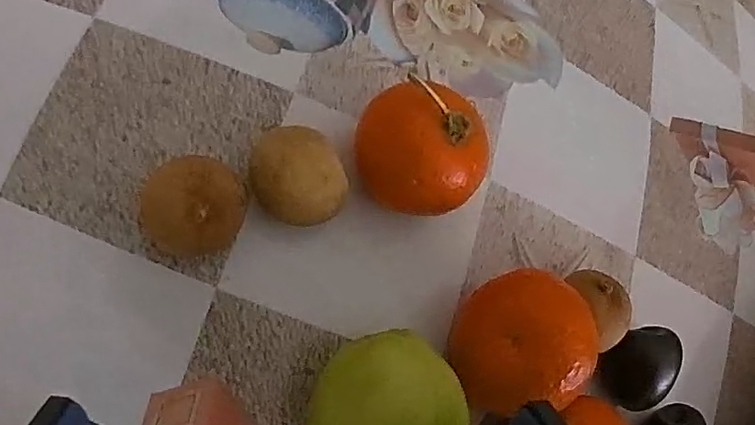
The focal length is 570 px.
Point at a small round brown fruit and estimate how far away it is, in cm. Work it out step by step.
Location: (191, 207)
Edge pixels: (139, 206), (245, 206)
Apparent span = 245 - 139 = 106 px
Physical span ≈ 2.5 cm
Distance = focal length · physical span / apparent span = 570 · 2.5 / 106 = 13.4 cm
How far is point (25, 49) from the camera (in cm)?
14.9
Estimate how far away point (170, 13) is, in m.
0.160
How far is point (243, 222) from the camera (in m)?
0.152
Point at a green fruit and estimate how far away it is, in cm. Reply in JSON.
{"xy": [389, 410], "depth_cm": 11.7}
